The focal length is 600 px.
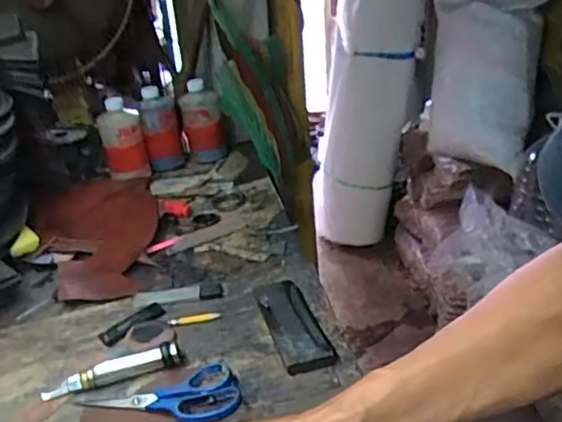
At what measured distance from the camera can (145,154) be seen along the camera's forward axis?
3.599ft

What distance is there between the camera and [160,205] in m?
0.977

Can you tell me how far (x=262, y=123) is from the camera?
1052 millimetres

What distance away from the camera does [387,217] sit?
2304 millimetres

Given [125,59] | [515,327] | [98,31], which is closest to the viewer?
[515,327]

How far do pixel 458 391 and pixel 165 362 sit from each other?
1.157 ft

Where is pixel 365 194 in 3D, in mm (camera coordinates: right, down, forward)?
(309, -61, 2188)

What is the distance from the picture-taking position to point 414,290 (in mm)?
2048

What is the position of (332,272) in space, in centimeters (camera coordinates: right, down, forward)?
(19.0, 22.9, 221.1)

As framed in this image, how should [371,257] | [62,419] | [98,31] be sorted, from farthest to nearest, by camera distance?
[371,257]
[98,31]
[62,419]

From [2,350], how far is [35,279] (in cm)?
15.6

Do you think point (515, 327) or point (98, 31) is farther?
point (98, 31)

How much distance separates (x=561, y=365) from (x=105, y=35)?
43.63 inches

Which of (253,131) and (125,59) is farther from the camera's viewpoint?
(125,59)

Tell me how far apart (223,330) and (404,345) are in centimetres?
129.8

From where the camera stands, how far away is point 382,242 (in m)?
2.347

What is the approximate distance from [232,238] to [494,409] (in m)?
0.559

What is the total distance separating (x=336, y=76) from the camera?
1.950m

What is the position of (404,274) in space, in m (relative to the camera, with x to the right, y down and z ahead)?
(0.439, 0.226, 2.126)

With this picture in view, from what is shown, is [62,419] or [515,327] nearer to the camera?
[515,327]

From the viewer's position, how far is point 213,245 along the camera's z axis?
0.895 metres

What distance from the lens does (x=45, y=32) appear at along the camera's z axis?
1.136 metres

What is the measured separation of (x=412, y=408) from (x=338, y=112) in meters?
1.809
